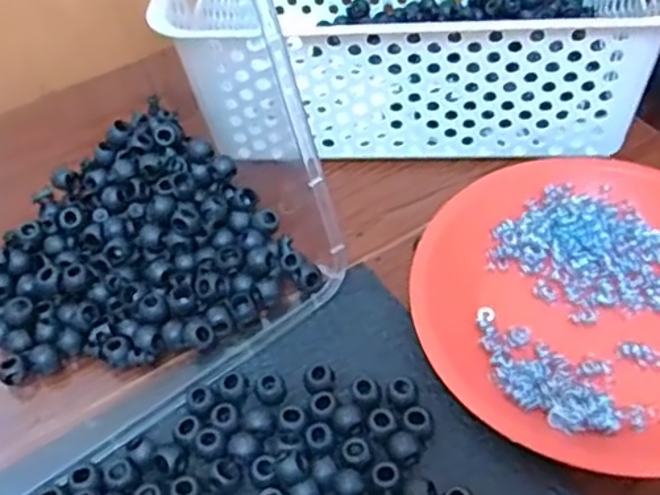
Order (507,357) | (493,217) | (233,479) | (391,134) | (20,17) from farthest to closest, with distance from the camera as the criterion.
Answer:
(20,17) > (391,134) > (493,217) > (507,357) > (233,479)

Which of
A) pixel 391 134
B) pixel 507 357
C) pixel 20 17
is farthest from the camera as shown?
pixel 20 17

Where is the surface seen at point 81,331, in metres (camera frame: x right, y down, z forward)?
(-0.131, 0.044, 0.397)

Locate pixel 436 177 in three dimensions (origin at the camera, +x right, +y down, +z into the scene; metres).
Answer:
(0.071, -0.047, 0.484)

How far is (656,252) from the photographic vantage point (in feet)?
1.363

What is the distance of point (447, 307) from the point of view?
39.6cm

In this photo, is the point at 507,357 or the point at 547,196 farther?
the point at 547,196

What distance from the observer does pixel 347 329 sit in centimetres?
40.2

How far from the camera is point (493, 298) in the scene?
41.2cm

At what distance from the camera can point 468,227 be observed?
428 mm

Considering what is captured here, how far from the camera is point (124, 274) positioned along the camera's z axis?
41.0 centimetres

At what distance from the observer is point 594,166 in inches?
17.24

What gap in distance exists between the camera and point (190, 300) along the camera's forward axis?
0.396 meters

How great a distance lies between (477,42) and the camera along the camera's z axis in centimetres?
40.7

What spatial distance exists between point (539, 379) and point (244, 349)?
0.151m

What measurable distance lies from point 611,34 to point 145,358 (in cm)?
30.3

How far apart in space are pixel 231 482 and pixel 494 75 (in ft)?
0.866

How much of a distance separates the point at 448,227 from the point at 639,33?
0.150 m

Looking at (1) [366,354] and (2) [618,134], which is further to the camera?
(2) [618,134]

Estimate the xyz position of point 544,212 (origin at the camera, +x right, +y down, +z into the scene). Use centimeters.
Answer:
(12.7, -2.1, 43.1)

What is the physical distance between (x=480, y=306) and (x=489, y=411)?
7.8 cm

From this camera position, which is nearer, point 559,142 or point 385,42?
point 385,42

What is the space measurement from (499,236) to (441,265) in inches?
1.75
